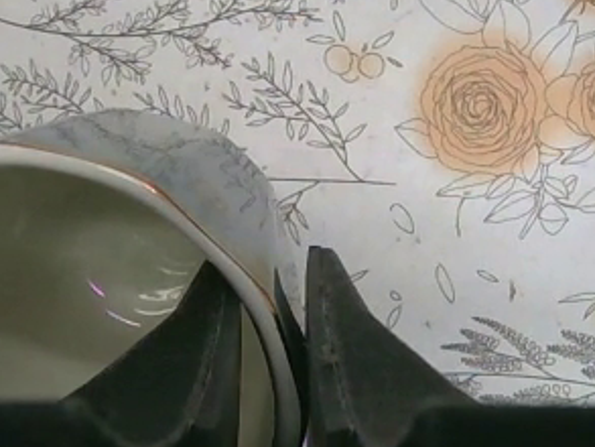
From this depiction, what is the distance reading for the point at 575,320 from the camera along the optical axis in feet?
0.843

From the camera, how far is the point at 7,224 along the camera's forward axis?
16.4 centimetres

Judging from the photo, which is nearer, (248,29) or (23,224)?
(23,224)

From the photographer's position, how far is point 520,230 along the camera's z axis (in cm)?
25.5

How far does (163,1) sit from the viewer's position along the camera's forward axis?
0.821 ft

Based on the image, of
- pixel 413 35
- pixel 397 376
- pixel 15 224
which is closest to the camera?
pixel 397 376

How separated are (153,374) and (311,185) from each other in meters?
0.170

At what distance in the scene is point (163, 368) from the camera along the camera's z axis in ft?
0.296

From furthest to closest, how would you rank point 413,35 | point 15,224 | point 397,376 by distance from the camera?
1. point 413,35
2. point 15,224
3. point 397,376

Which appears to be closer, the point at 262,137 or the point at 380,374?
the point at 380,374

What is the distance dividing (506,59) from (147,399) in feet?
0.658

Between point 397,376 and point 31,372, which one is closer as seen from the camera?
point 397,376

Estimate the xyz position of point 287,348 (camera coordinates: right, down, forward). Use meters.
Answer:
(-0.002, 0.019, 0.126)

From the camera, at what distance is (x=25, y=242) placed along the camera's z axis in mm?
170

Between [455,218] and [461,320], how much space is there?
0.106ft

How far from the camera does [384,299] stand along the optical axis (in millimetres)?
257

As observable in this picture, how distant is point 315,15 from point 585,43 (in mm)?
86

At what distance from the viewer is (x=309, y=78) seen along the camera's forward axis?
252mm

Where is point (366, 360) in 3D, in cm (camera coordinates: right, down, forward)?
(0.8, 1.6, 9.3)

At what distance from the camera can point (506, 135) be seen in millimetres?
253

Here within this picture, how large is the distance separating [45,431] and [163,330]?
6.6cm

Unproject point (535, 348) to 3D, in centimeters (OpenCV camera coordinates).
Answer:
(7.5, 3.9, 25.8)
